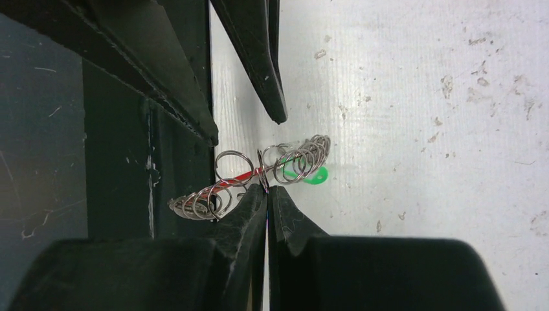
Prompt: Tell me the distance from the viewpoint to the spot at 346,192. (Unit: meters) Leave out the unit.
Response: 0.269

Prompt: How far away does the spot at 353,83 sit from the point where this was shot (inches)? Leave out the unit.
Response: 10.6

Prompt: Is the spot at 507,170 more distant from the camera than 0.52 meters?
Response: No.

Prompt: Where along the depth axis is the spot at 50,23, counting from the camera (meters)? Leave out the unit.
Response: 0.084

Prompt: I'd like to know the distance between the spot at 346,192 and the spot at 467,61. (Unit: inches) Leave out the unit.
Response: 6.6

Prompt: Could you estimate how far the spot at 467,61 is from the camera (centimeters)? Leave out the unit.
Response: 26.1

